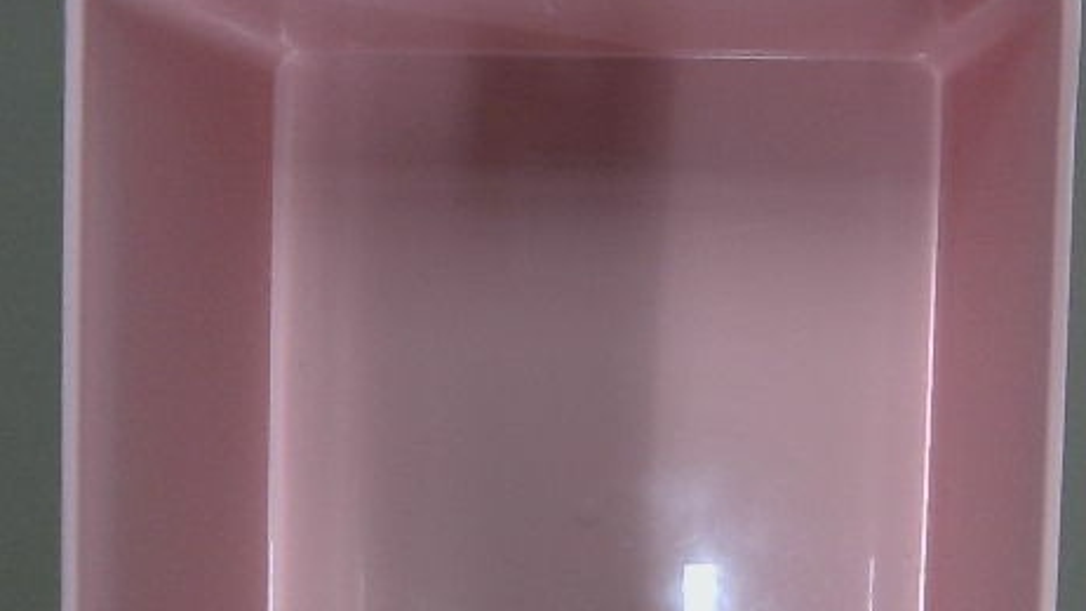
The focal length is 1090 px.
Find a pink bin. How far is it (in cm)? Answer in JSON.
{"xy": [567, 318], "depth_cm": 36.5}
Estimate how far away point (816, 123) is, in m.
0.36
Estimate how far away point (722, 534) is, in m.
0.36
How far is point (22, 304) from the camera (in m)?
0.38
